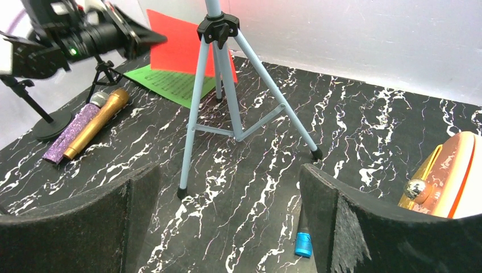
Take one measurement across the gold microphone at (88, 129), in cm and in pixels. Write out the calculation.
Actual size ≈ 23.1 cm
Edge pixels: (64, 156), (125, 91)
Apparent size = sqrt((125 - 64)^2 + (156 - 91)^2) = 89 px
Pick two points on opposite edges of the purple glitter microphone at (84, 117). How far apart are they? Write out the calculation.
Actual size ≈ 23.3 cm
Edge pixels: (49, 162), (105, 92)
Apparent size = sqrt((105 - 49)^2 + (162 - 92)^2) = 90 px
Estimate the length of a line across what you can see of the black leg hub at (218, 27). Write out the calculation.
Actual size ≈ 4.9 cm
Edge pixels: (203, 20), (234, 36)
Apparent size = sqrt((234 - 203)^2 + (36 - 20)^2) = 35 px
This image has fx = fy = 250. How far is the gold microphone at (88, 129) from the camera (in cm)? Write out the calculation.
Distance = focal length * actual size / apparent size = 250 * 23.1 / 89 = 64.9 cm
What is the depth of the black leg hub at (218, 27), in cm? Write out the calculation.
Distance = focal length * actual size / apparent size = 250 * 4.9 / 35 = 35.0 cm
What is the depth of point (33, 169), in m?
0.601
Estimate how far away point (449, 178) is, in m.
0.194
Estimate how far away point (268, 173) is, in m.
0.510
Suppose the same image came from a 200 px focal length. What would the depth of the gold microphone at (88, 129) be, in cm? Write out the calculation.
Distance = focal length * actual size / apparent size = 200 * 23.1 / 89 = 51.9 cm
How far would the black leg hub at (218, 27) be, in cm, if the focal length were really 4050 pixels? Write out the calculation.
Distance = focal length * actual size / apparent size = 4050 * 4.9 / 35 = 567.0 cm
